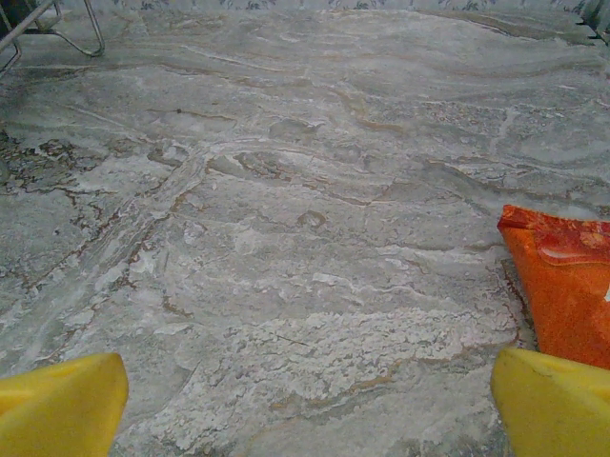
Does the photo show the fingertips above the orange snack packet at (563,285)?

No

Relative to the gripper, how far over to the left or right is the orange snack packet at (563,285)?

Right 0.097 m

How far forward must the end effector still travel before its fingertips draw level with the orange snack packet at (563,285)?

0.048 m

